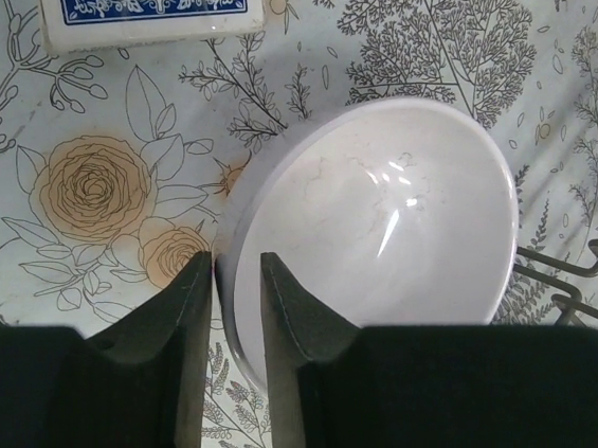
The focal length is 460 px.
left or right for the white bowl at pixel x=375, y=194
Right for the white bowl at pixel x=375, y=194.
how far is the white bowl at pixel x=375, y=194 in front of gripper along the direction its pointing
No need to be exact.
4 centimeters along the approach axis.
